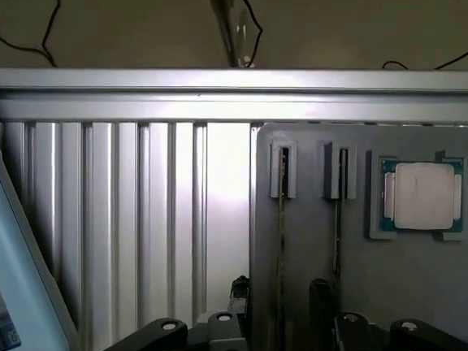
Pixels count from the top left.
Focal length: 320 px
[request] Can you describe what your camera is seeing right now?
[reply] I see a grey fixture holding a computer processor and two thin upright boards in slots, next to a ribbed metal surface, with black gripper parts along the bottom edge.
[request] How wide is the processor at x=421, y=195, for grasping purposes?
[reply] Approximately 51mm.
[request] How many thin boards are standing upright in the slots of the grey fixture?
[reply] Two
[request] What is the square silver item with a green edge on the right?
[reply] A computer processor
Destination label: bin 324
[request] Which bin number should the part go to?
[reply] Bin 324
